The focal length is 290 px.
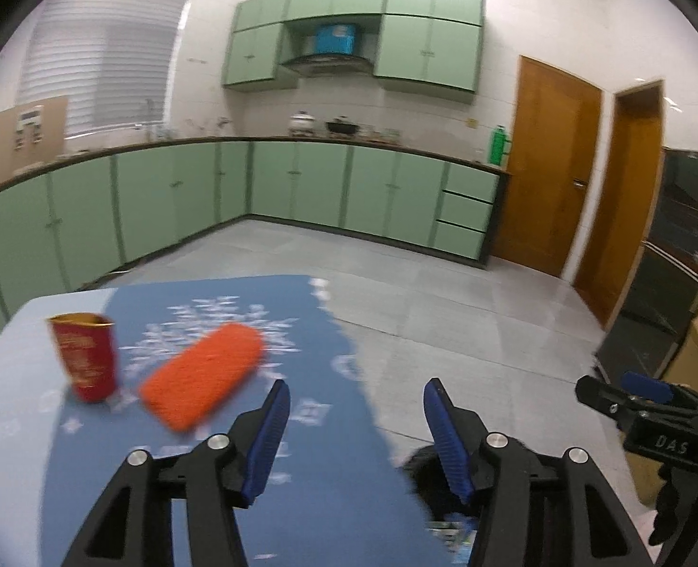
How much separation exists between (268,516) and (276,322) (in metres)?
0.23

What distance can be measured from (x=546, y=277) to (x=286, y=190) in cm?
244.4

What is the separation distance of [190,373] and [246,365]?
5.4cm

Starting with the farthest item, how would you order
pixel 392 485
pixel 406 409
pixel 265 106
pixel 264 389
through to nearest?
1. pixel 265 106
2. pixel 406 409
3. pixel 264 389
4. pixel 392 485

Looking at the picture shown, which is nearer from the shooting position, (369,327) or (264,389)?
(264,389)

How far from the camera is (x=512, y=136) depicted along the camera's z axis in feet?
6.70

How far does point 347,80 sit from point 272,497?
2979 millimetres

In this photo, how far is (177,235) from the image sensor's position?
5.891ft

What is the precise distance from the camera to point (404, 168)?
2.00 metres

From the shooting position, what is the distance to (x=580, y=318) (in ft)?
5.27

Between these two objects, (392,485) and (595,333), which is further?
(595,333)

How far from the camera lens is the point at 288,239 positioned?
2.15 m

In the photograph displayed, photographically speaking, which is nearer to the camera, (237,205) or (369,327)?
(369,327)

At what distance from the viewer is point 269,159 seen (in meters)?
2.30

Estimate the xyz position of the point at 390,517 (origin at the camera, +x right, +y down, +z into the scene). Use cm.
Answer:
(2.7, 15.6, 14.8)

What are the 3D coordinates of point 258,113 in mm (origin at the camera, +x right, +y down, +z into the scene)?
(-971, -1846, 2654)

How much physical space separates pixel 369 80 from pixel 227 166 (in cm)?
149.7

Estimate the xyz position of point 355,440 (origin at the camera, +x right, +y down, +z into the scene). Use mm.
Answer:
(4, 122, 204)

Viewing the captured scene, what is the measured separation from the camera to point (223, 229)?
2252mm

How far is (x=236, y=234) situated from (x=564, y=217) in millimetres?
2887

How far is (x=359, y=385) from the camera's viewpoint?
256 mm

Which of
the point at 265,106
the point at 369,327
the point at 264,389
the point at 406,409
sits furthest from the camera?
the point at 265,106

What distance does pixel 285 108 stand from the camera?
255.9 cm
